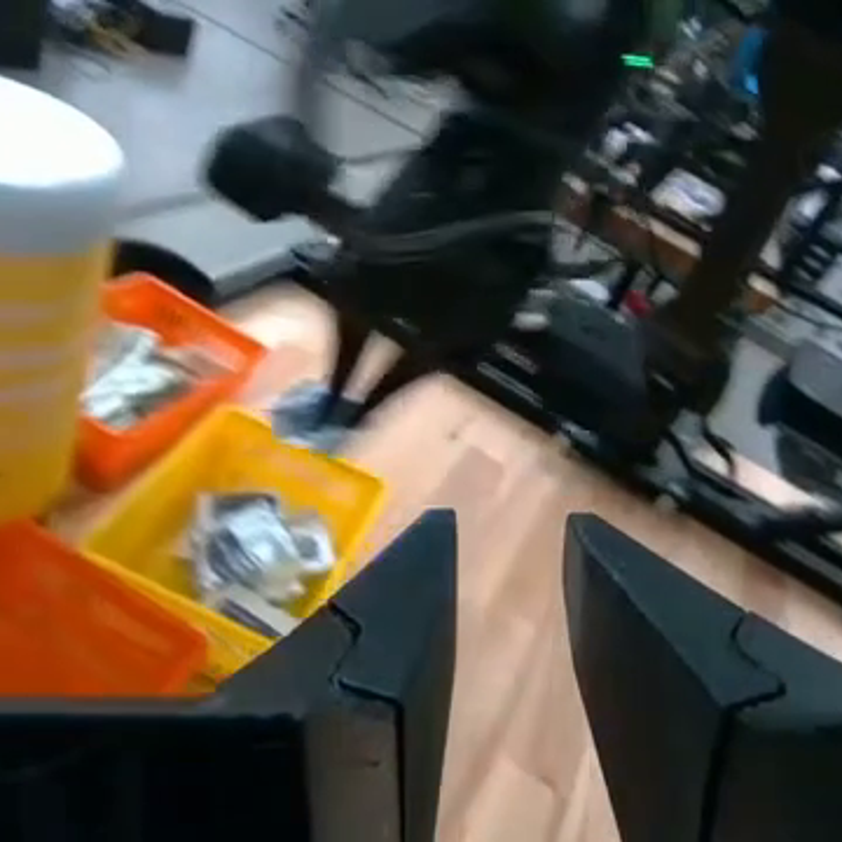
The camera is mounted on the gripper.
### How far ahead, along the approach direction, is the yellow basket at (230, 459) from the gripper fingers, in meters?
0.339 meters.

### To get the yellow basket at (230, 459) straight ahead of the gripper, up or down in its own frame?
Down.

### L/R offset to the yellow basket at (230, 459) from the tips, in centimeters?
14.4 centimeters left.

